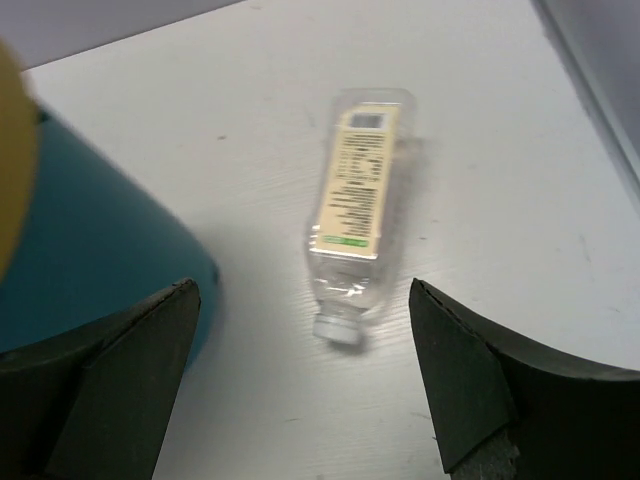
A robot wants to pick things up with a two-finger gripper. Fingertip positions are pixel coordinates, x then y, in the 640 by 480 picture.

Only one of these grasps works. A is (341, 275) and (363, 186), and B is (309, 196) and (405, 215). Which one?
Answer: B

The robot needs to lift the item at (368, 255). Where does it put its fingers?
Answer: [[312, 204], [400, 217]]

